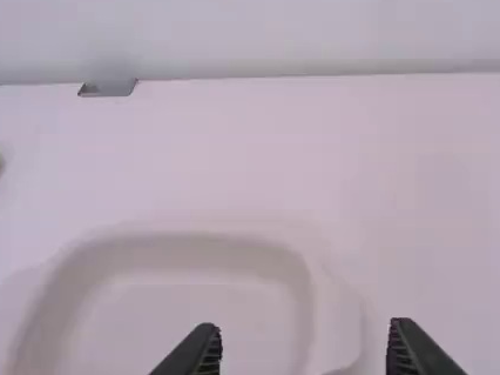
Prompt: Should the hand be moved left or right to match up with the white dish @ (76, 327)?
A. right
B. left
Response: B

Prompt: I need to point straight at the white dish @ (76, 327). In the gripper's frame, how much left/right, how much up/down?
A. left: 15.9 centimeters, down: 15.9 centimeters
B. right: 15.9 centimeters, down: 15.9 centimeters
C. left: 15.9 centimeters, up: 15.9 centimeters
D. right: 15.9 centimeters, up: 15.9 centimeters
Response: A

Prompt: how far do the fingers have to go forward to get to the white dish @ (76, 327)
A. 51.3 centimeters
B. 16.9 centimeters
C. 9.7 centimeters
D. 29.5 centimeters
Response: B

